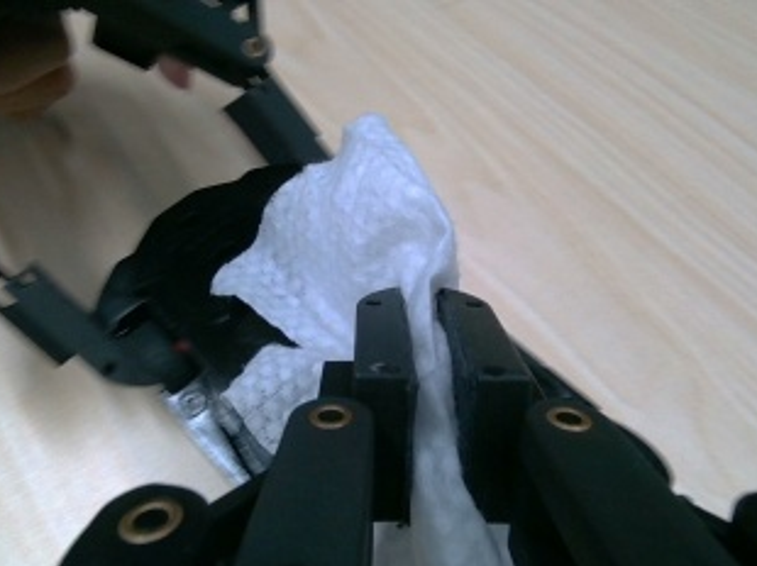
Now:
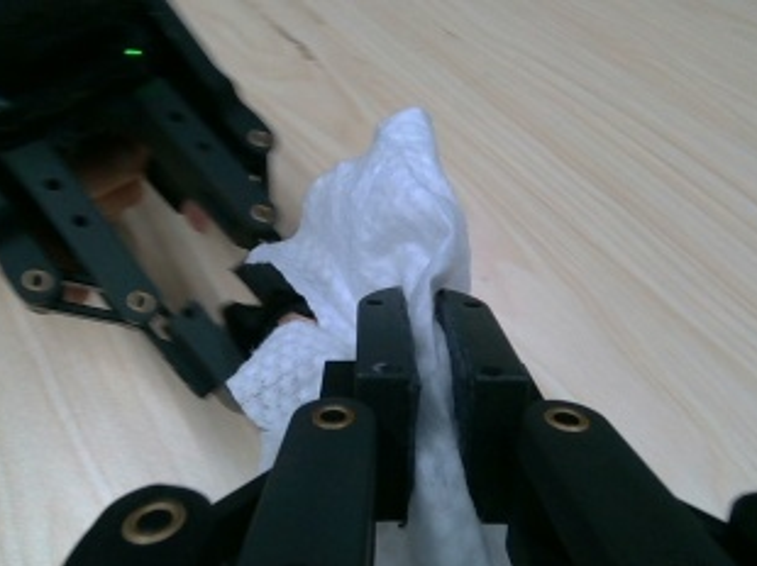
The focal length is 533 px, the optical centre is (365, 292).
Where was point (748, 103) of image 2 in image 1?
[728, 39]
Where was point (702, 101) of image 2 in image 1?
[681, 35]
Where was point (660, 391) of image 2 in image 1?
[637, 316]
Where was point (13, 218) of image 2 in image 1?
moved
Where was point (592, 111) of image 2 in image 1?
[568, 39]
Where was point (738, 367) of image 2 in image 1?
[718, 293]
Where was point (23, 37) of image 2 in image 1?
out of view
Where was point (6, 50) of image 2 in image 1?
out of view
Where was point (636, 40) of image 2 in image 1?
out of view
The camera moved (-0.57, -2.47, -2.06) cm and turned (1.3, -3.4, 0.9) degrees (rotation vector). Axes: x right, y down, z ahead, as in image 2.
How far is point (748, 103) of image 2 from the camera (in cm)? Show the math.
Same point in image 1: (728, 39)
Lens distortion: small
Corrected for the turn = (728, 39) rotated by (-1.3, 3.4, -0.9) degrees = (768, 37)
Parallax in y = 37 − 103 = -66 px
Pixels from centre = 37 − 292 = -255 px
Depth = (focal length × move down − pixels from centre × move ahead) / parallax = (533 × (-2.47) − (-255) × (-2.06)) / (-66) = (-1316.51 − 525.3) / (-66) = -1841.81 / (-66) = 27.9 cm
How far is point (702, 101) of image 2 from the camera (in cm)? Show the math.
Same point in image 1: (681, 35)
Lens distortion: small
Corrected for the turn = (681, 35) rotated by (-1.3, 3.4, -0.9) degrees = (717, 35)
Parallax in y = 35 − 101 = -66 px
Pixels from centre = 35 − 292 = -257 px
Depth = (focal length × move down − pixels from centre × move ahead) / parallax = (533 × (-2.47) − (-257) × (-2.06)) / (-66) = (-1316.51 − 529.42) / (-66) = -1845.93 / (-66) = 28.0 cm
